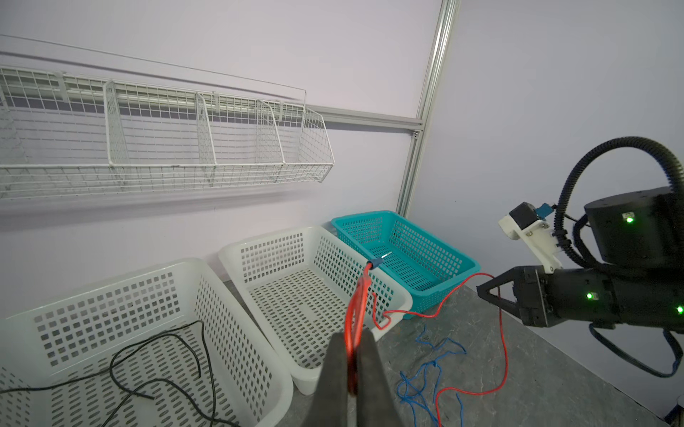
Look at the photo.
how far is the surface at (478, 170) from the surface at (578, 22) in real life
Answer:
Approx. 345 millimetres.
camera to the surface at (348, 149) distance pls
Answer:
Approx. 710 millimetres.
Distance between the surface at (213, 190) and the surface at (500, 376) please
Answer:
Approx. 687 millimetres.
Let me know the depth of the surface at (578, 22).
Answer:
Approx. 508 millimetres.
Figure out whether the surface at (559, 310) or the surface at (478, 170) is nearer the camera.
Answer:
The surface at (559, 310).
